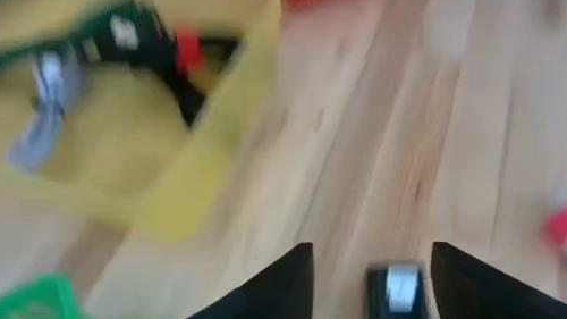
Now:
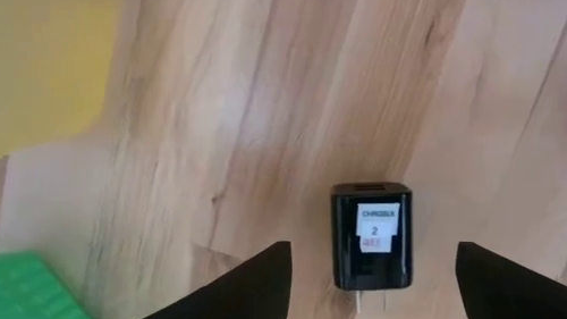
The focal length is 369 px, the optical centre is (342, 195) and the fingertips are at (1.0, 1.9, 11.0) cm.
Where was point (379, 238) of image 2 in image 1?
[402, 300]
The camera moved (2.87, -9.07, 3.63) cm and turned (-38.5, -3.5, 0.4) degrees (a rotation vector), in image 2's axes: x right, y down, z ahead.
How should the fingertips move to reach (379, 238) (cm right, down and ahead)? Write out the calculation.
Same point in image 1: (402, 300)
Lens distortion: small
Without the rotation = (402, 300) rotated by (38.5, 3.5, -0.4) degrees = (429, 40)
Shift in y = 40 − 238 = -198 px
Pixels from centre = 40 − 195 = -155 px
Depth = (focal length × move down − pixels from centre × move ahead) ÷ shift = (369 × (-9.07) − (-155) × 3.63) ÷ (-198) = (-3346.83 − (-562.65)) ÷ (-198) = -2784.18 ÷ (-198) = 14.1 cm
Right of the camera = (x − centre x) × depth ÷ focal length = (379 − 342) × 14.1 ÷ 369 = 1.4 cm
Down from the camera = (y − centre y) × depth ÷ focal length = (238 − 195) × 14.1 ÷ 369 = 1.6 cm
From the fingertips = (right, down, depth) − fingertips = (1.4, 1.6, 14.1) − (1.0, 1.9, 11.0) = (0.4, -0.3, 3.1) cm
Between the fingers? no
